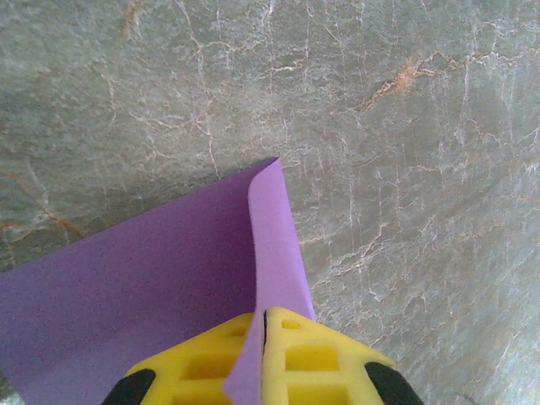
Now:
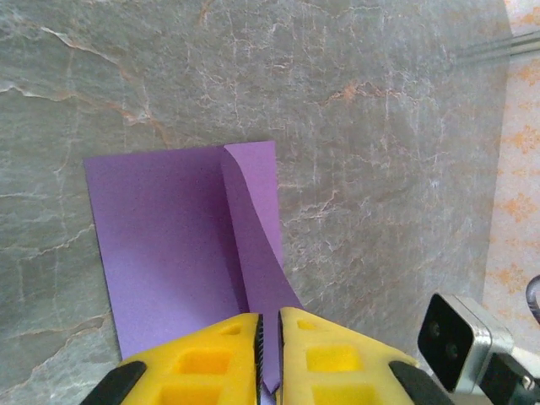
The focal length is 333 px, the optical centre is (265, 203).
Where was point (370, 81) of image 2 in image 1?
[441, 50]
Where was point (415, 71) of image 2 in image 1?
[515, 14]
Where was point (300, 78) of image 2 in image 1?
[323, 79]
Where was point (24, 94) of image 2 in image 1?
out of view
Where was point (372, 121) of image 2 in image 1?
[442, 110]
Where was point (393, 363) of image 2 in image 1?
on the gripper
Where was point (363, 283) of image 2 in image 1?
[423, 323]
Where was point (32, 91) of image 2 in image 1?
out of view
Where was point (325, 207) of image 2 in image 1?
[368, 251]
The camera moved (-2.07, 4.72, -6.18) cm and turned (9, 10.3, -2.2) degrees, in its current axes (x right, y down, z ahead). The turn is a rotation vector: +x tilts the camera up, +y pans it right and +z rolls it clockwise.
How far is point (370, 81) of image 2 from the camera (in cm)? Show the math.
Same point in image 1: (441, 50)
Lens distortion: small
With the camera's turn undone = (441, 50) rotated by (-9, -10.3, 2.2) degrees = (367, 123)
Disparity in y = 123 - 81 = 42 px
Pixels from centre = 123 - 203 = -80 px
Depth = (focal length * move down - pixels from centre * move ahead) / disparity = (333 * 4.72 - (-80) * (-6.18)) / 42 = (1571.76 - 494.4) / 42 = 1077.36 / 42 = 25.7 cm
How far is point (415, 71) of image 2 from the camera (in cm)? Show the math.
Same point in image 1: (515, 14)
Lens distortion: small
With the camera's turn undone = (515, 14) rotated by (-9, -10.3, 2.2) degrees = (424, 100)
Disparity in y = 100 - 71 = 29 px
Pixels from centre = 100 - 203 = -103 px
Depth = (focal length * move down - pixels from centre * move ahead) / disparity = (333 * 4.72 - (-103) * (-6.18)) / 29 = (1571.76 - 636.54) / 29 = 935.22 / 29 = 32.2 cm
